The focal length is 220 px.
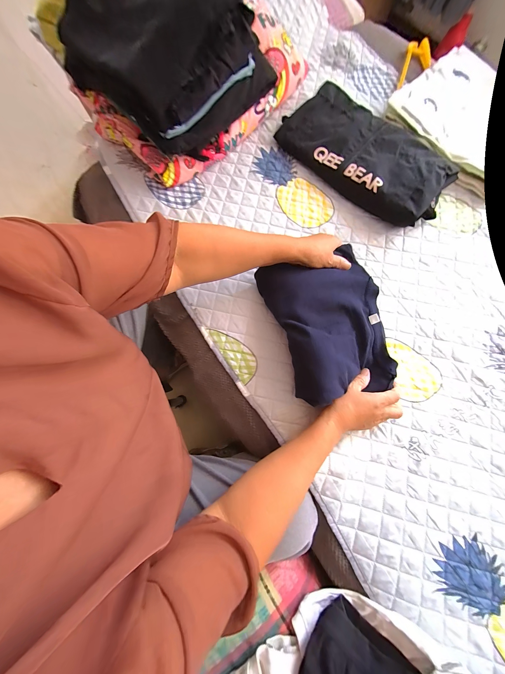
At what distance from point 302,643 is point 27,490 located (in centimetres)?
45.7

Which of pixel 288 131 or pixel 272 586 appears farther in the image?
pixel 288 131

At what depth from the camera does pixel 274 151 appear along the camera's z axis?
0.56 meters

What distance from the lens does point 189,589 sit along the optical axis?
19.6 centimetres

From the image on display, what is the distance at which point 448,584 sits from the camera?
0.35 meters

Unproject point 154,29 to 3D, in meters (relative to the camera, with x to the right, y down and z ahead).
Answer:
(-0.154, -0.480, 0.343)

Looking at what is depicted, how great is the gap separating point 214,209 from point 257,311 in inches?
10.76

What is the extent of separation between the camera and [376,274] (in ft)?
1.59

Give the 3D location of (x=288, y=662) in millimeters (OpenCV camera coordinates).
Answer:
(53, 474, 319)

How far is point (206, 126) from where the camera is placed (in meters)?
0.50

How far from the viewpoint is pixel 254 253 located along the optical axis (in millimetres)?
353

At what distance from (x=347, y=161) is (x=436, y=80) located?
1.193 ft

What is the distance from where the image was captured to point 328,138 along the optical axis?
20.24 inches

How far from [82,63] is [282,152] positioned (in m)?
0.42

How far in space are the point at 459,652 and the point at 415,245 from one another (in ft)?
2.29

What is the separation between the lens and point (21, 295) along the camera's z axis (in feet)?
0.52

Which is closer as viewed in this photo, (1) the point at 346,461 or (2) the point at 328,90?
(1) the point at 346,461

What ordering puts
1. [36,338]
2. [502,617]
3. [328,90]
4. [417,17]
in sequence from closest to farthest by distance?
[36,338], [502,617], [328,90], [417,17]

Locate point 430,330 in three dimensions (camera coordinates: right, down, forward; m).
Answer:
(0.369, -0.013, 0.456)

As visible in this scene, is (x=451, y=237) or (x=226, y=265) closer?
(x=226, y=265)

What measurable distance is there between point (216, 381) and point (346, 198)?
0.52m

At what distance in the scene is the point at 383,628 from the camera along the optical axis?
0.34 meters

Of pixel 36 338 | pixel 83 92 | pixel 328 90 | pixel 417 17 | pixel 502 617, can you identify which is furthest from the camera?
pixel 417 17
